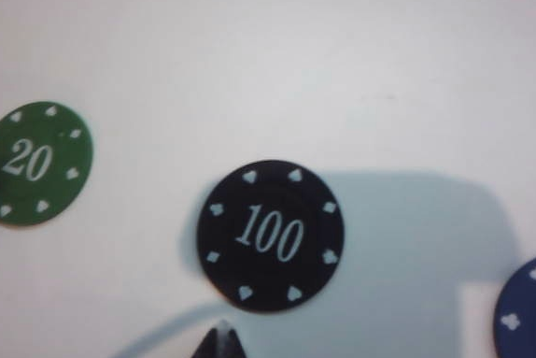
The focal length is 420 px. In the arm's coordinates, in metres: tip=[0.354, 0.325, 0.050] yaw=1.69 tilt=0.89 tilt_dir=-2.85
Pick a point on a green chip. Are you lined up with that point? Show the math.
Green chip: pixel (35, 156)
Going straight down, the gripper lands at: (235, 328)
Gap right in the image ~ -0.064 m
Gap up in the image ~ 0.047 m
Image right, in the arm's axes = (cos(yaw), sin(yaw)) = (cos(1.69), sin(1.69)) = (-0.119, 0.993)
Image up, in the arm's axes = (-sin(yaw), cos(yaw)) = (-0.993, -0.119)
Move = gap right * image right + gap up * image up = -0.064 * (-0.119, 0.993) + 0.047 * (-0.993, -0.119) = (-0.039, -0.069) m
Goal = tip + move = (0.354, 0.325) + (-0.039, -0.069) = (0.315, 0.256) m
Distance to move = sqrt((-0.039)**2 + (-0.069)**2) = 0.079 m
Lined up (within 0.02 m)? 0.079 >= 0.02, so no
